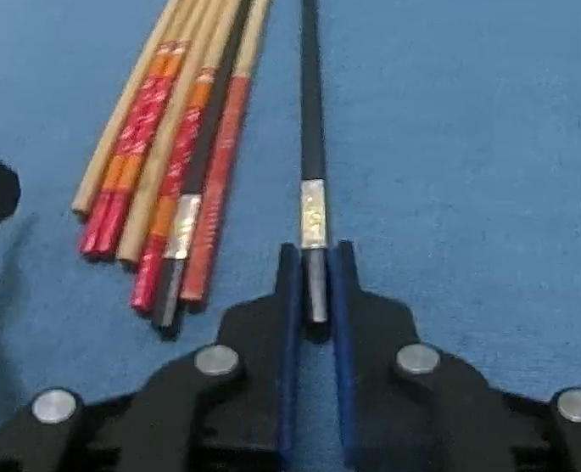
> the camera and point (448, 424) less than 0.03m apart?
no
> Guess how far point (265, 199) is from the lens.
0.148m
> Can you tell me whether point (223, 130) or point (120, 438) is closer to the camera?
point (120, 438)
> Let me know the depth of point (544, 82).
0.144m
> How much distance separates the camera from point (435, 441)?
0.067m
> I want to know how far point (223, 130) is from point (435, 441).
0.121m
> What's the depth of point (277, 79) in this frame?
0.170m
